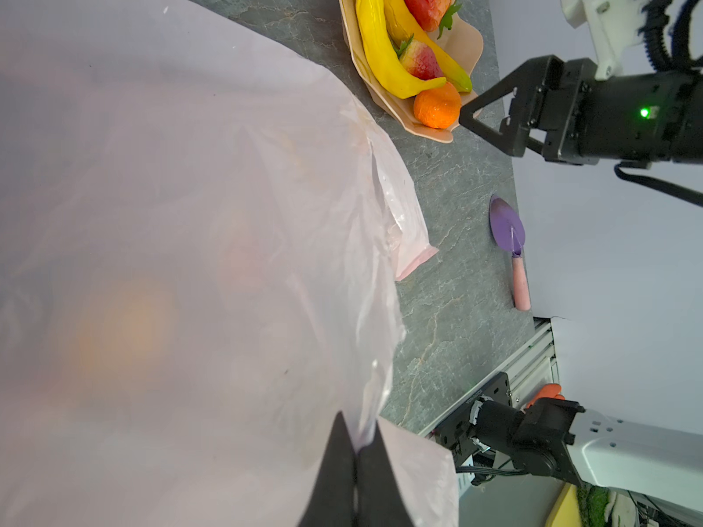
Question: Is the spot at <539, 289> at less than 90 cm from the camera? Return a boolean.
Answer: True

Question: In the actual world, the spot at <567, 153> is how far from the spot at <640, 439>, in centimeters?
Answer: 29.1 cm.

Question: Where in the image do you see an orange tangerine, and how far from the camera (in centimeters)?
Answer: <436, 105>, 34.5 cm

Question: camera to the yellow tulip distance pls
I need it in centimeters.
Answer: Not found.

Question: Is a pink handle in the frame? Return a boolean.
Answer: True

